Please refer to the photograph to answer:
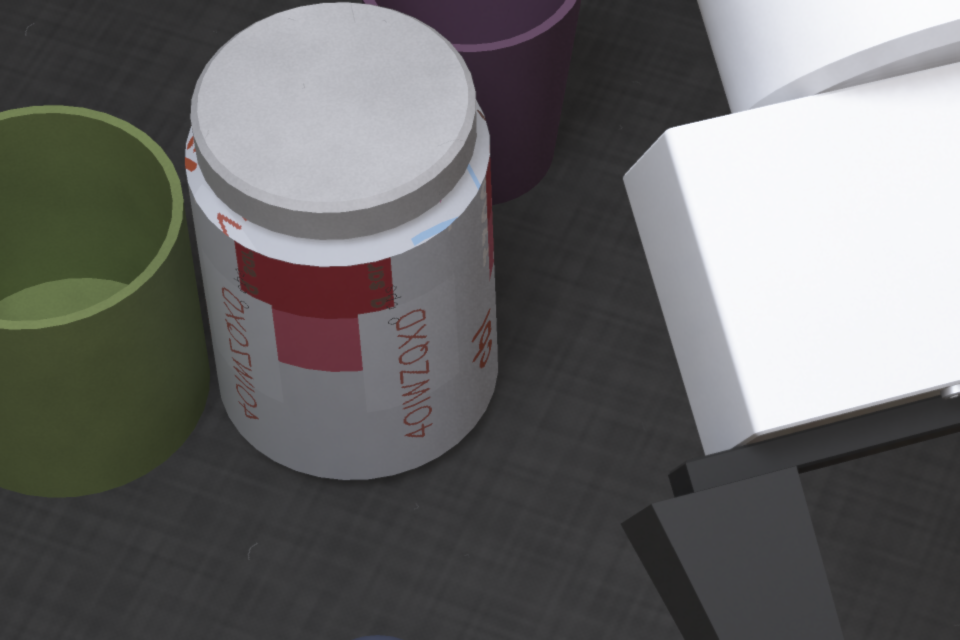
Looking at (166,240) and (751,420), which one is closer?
(751,420)

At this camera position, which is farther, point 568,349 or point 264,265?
point 568,349

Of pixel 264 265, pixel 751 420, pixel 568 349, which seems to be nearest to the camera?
pixel 751 420

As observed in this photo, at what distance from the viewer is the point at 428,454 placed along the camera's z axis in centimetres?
90.0

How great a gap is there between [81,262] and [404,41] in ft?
0.51

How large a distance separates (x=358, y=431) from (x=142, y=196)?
9.8cm

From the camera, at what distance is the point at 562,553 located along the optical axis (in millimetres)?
889

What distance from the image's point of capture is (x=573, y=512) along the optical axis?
898mm

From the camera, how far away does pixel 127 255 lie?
93.9 cm

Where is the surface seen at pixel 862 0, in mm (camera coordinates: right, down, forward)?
(63, -53, 511)

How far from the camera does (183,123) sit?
998 mm

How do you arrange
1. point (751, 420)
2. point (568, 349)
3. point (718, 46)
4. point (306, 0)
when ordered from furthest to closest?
point (306, 0) > point (568, 349) > point (718, 46) > point (751, 420)

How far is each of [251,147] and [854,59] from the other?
0.34m

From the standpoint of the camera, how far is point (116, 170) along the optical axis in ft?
2.98

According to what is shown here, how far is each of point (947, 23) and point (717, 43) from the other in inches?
1.84

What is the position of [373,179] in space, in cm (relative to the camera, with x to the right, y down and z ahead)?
(-2.8, -3.7, 81.6)

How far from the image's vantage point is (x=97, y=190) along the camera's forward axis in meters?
0.92

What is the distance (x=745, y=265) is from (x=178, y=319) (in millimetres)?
393

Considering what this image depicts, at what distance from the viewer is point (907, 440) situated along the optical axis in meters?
0.52

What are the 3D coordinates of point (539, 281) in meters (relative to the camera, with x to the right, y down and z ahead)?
(0.018, -0.012, 0.952)

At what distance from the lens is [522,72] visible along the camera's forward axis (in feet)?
3.01

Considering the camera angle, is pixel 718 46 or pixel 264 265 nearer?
pixel 718 46

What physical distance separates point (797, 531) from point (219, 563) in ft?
1.32
